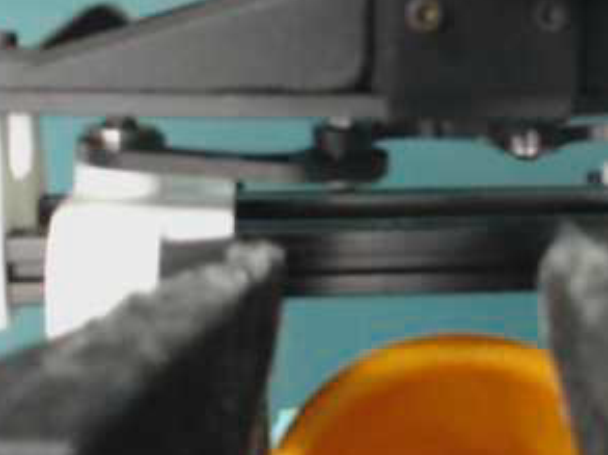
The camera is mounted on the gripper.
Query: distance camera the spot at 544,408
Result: Estimated at 18.2 centimeters.
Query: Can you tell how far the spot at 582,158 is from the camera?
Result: Depth: 38.1 centimeters.
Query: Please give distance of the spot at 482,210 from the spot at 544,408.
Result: Straight line: 2.9 centimeters.
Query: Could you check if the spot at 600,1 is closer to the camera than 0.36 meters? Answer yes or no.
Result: yes
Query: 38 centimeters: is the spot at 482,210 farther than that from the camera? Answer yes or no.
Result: no
